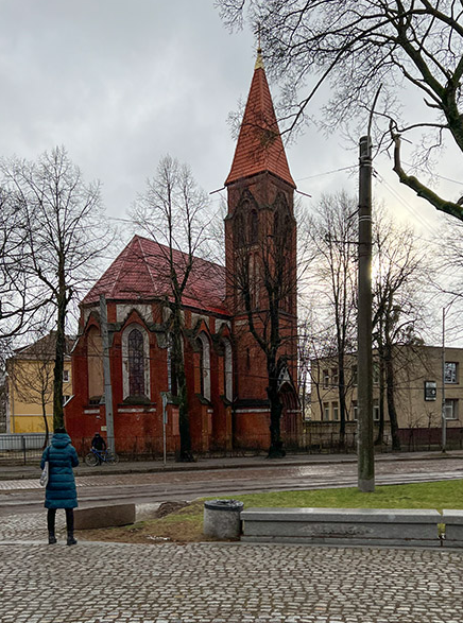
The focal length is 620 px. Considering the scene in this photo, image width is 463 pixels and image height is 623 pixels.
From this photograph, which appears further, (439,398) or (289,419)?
(439,398)

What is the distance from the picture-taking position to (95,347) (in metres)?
35.7

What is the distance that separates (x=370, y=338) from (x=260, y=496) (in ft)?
11.2

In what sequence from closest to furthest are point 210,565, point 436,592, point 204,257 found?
1. point 436,592
2. point 210,565
3. point 204,257

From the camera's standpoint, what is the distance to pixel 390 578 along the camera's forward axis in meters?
6.18

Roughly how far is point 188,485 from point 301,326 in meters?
15.9

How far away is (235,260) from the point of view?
103 feet

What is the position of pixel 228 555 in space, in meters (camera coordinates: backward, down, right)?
(-7.46, 2.92, -0.03)

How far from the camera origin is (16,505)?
47.7ft

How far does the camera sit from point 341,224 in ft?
121

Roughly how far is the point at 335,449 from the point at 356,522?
2893 cm

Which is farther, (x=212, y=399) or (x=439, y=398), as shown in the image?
(x=439, y=398)

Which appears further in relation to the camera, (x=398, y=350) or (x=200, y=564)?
(x=398, y=350)

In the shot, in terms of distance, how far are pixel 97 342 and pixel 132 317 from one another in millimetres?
2604

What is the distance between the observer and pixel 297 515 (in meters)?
8.10

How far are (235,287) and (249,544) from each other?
22.9 meters

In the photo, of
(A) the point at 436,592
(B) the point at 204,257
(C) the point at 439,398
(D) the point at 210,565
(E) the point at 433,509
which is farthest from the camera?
(C) the point at 439,398

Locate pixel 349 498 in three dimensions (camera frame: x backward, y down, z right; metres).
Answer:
(-10.03, 3.02, 1.91)

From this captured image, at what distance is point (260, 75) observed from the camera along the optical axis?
41.0m

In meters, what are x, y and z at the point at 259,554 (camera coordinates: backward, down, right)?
(-7.46, 2.91, 0.34)

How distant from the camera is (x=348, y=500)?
32.3 feet

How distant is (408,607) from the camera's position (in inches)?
207

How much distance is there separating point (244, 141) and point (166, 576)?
10.3m
